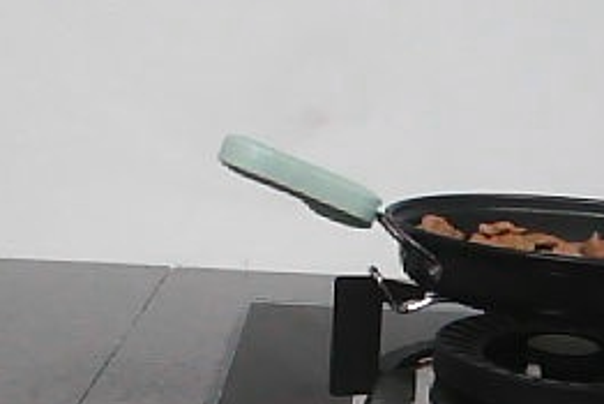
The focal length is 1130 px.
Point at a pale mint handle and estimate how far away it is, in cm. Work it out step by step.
Position in the image: (328, 192)
Edges: (223, 141), (374, 216)
Span in the image = √((374 − 223)² + (216 − 141)²) = 169 px
True span ≈ 6.2 cm
Distance from the camera = focal length × true span ÷ span in the image = 1130 × 6.2 ÷ 169 = 41.5 cm
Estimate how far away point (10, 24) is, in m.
0.706
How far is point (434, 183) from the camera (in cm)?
74.0
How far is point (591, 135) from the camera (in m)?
0.734
